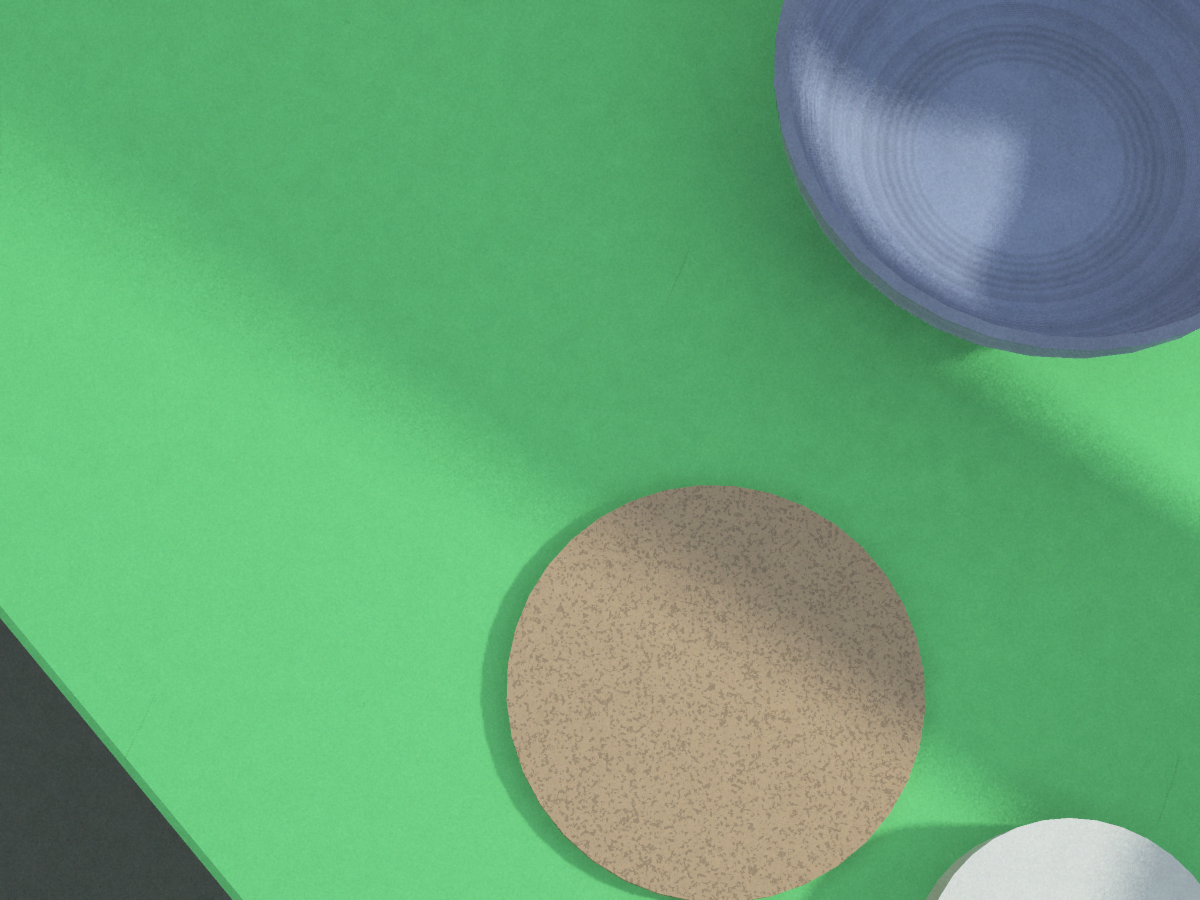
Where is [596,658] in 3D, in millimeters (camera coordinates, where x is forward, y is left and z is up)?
(461, 1, -49)

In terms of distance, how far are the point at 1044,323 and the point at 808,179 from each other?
7.3 cm

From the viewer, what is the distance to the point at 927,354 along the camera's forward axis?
1.599 feet

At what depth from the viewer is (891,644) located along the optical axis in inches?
18.23

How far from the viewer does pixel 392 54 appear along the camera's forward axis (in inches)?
19.97

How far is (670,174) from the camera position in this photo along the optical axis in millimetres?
500

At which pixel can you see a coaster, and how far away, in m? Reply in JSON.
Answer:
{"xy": [715, 693], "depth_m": 0.459}

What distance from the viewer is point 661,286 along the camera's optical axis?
49.1cm

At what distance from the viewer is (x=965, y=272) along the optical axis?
48.8 cm

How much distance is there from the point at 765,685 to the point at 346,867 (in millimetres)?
106

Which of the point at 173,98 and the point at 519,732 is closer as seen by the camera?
the point at 519,732

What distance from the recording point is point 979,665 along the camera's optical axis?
1.530 feet

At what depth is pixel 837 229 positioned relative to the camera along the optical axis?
1.455ft

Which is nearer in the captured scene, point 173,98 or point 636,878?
point 636,878

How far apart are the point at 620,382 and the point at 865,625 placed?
85 mm

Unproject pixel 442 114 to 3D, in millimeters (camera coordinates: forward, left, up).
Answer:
(503, 40, 86)

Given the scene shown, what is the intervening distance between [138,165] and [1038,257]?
22.9 centimetres
